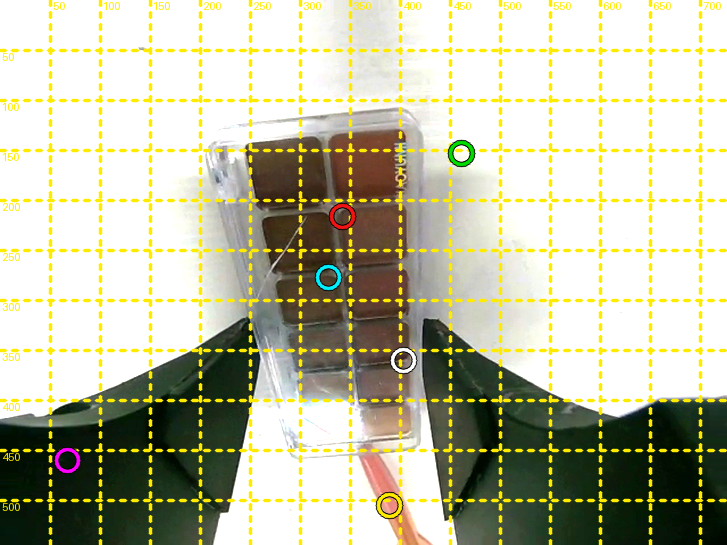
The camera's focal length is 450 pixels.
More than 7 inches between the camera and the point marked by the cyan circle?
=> No.
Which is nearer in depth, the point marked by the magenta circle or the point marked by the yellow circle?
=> Of the point marked by the magenta circle and the point marked by the yellow circle, the shallower in depth is the point marked by the magenta circle.
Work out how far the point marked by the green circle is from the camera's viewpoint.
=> The point marked by the green circle is at a depth of 4.7 inches.
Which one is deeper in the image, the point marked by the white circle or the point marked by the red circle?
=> Of the point marked by the red circle and the point marked by the white circle, the one with the larger depth is the point marked by the white circle.
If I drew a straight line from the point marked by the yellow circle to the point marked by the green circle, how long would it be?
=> A string stretched from the point marked by the yellow circle to the point marked by the green circle would measure 6.9 inches.
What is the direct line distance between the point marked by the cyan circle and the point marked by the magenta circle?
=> The point marked by the cyan circle and the point marked by the magenta circle sit about 3.4 inches from each other.
